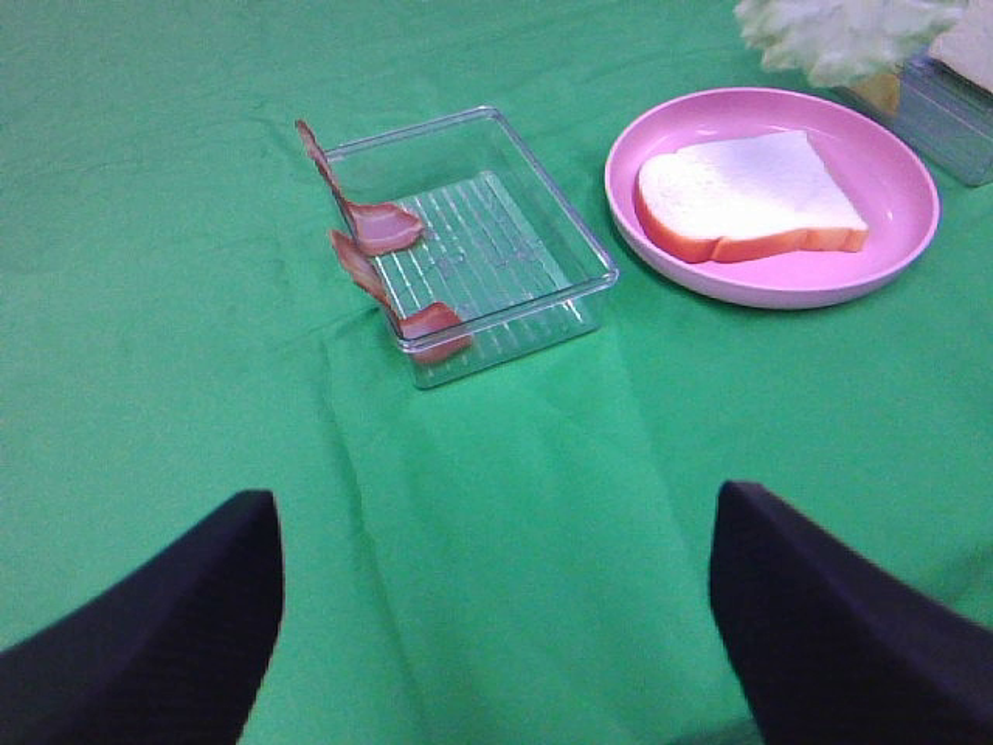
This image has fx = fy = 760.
gripper approach offset of the white bread slice at x=750, y=197 - 40.1 centimeters.
the white bread slice at x=750, y=197 sideways distance from gripper - Right: 17.4 centimeters.
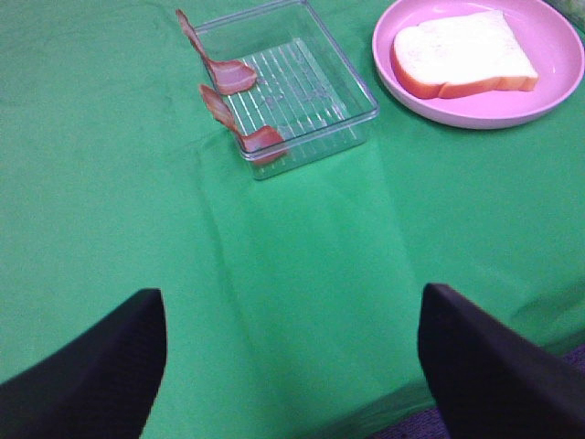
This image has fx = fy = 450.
gripper approach offset of the bacon at x=234, y=77 - 41.8 centimeters.
the bacon at x=234, y=77 sideways distance from gripper - Left: 5.7 centimeters.
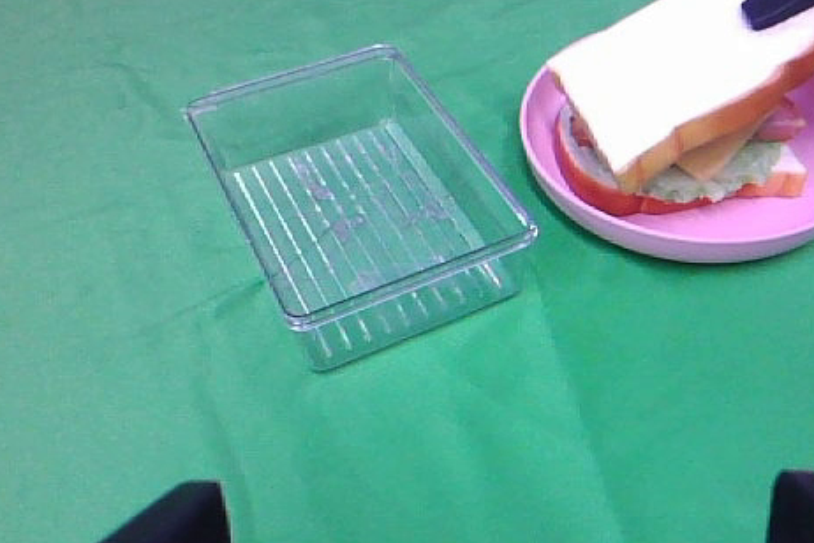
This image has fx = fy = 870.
gripper approach offset of the white bread slice at x=680, y=74 - 37.8 centimeters.
the sandwich at x=680, y=117 sideways distance from gripper - Right: 10.2 centimeters.
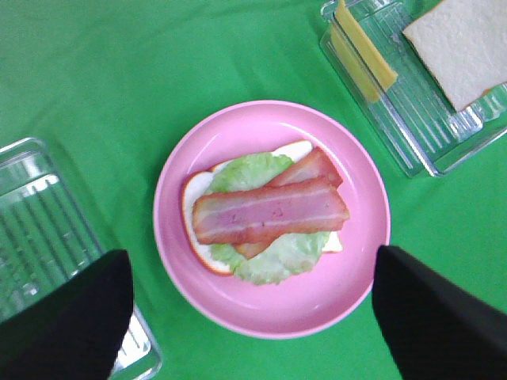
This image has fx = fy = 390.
gripper approach offset of the plate at x=310, y=301 - 18.4 centimeters.
the white bread slice at x=458, y=39 sideways distance from gripper - Right: 20.9 centimeters.
